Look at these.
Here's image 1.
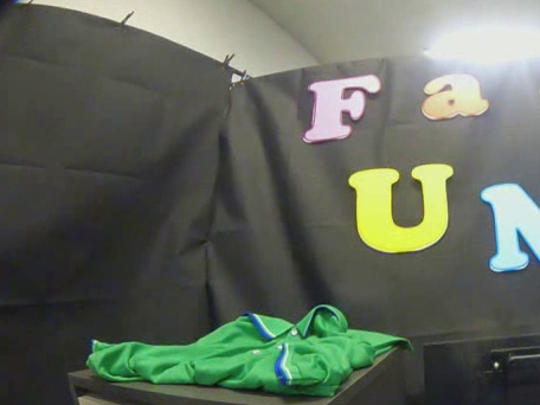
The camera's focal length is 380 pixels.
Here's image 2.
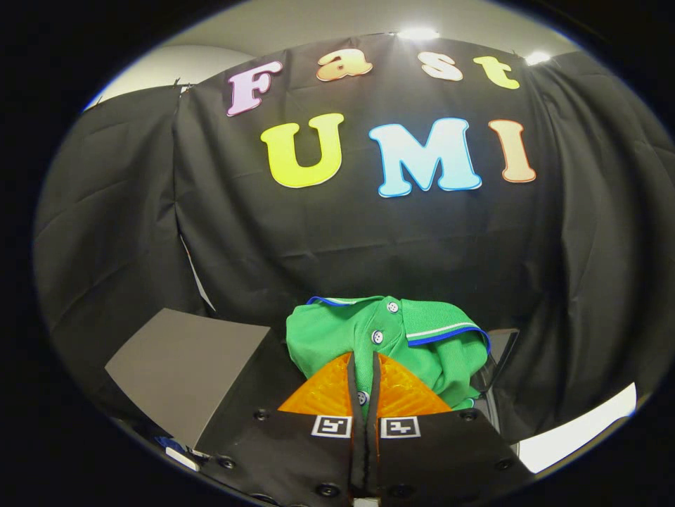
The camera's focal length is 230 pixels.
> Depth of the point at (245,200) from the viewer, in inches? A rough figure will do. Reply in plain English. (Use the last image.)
The range from the camera to the point at (245,200) is 33 inches.
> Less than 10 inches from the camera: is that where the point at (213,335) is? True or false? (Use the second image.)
false
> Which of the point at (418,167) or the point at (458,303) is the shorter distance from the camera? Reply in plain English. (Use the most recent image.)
Of the point at (458,303) and the point at (418,167), the one nearer the lens is the point at (418,167).
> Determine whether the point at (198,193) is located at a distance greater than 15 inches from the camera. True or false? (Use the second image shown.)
true
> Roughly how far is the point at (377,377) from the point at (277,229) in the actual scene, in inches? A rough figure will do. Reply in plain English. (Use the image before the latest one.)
The Euclidean distance from the point at (377,377) to the point at (277,229) measures 34 inches.
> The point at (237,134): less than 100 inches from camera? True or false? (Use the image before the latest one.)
true
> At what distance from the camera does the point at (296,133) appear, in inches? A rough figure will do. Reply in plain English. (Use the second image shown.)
The camera is separated from the point at (296,133) by 29 inches.
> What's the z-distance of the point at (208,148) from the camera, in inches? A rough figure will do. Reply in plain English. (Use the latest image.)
The camera is separated from the point at (208,148) by 29 inches.
